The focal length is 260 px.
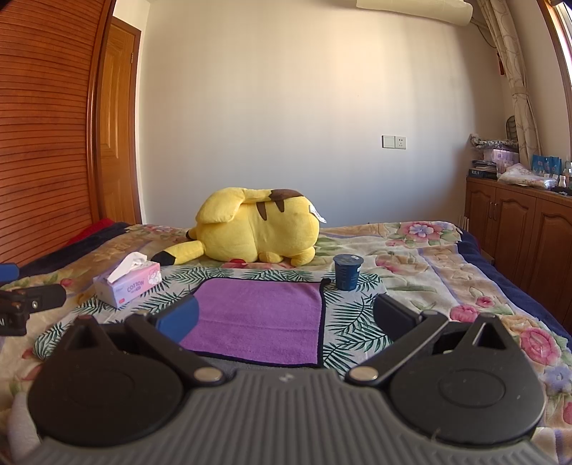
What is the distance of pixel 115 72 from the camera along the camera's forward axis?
1378 millimetres

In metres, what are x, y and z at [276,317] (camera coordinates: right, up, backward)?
(-0.018, -0.151, -0.467)

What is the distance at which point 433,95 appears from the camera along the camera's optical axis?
1.46 meters

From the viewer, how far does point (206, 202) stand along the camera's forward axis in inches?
30.20

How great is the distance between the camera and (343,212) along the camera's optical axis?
1.77m

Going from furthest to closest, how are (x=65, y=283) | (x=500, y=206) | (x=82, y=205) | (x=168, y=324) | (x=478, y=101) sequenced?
(x=478, y=101) > (x=500, y=206) > (x=82, y=205) > (x=65, y=283) > (x=168, y=324)

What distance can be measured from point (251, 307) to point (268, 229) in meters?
0.32

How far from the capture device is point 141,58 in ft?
5.26

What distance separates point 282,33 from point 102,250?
5.718 ft

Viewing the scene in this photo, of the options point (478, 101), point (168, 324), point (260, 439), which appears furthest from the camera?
point (478, 101)

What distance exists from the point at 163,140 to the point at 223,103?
55.3 centimetres

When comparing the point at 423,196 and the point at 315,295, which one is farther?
the point at 423,196

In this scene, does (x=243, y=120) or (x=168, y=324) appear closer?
(x=168, y=324)

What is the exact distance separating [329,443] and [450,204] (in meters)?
2.00

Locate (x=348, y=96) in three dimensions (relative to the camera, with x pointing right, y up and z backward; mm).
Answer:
(404, 911, -1556)

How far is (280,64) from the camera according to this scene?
1.54 meters

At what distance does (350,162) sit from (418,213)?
23.58 inches

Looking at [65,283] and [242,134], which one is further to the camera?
[242,134]

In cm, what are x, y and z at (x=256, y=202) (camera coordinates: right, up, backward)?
(-9.4, 9.7, -80.5)

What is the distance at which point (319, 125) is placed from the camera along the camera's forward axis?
163.5 cm

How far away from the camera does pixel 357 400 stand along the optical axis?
4.7cm

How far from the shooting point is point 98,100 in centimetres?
79.5

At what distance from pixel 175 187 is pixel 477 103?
2.38 meters
